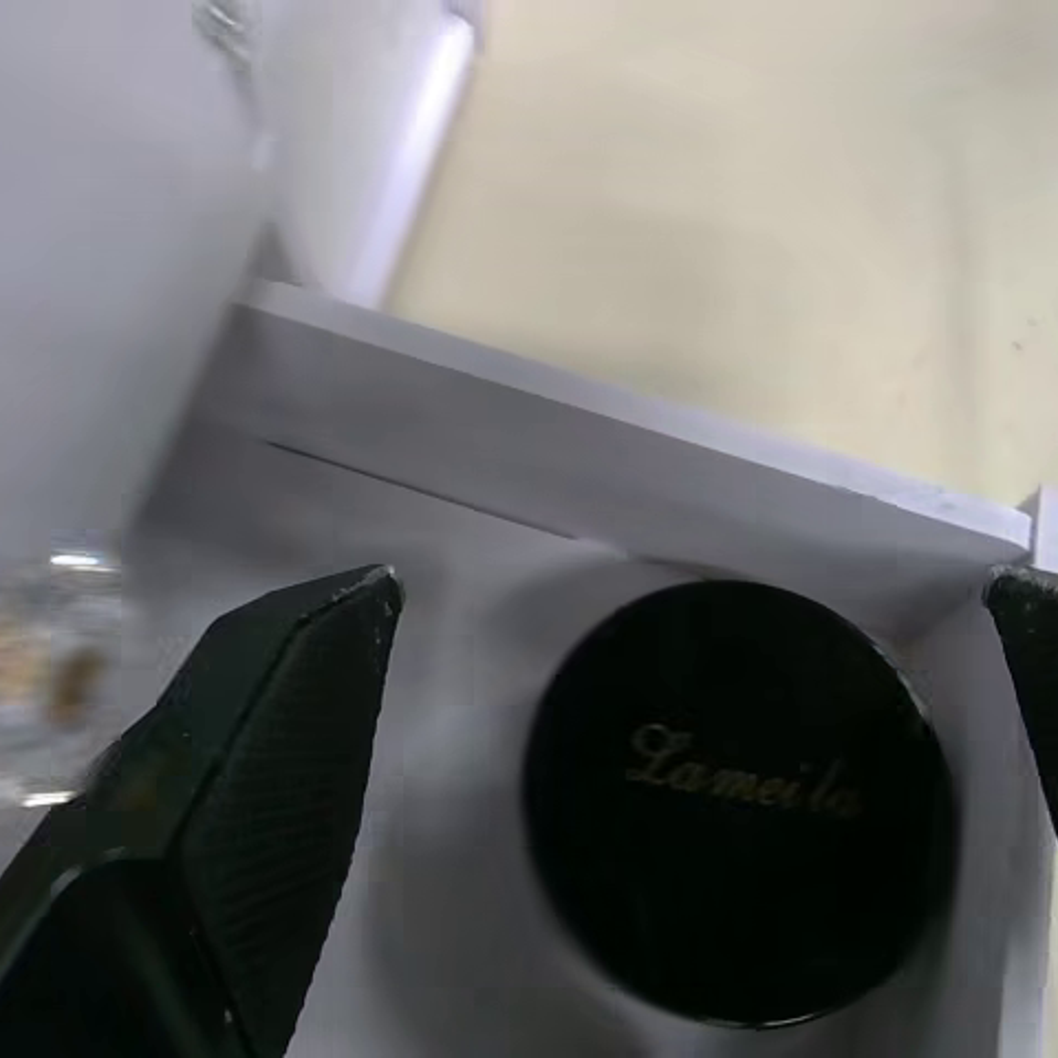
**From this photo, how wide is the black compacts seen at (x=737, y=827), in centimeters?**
4.4

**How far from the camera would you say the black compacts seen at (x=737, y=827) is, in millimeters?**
85

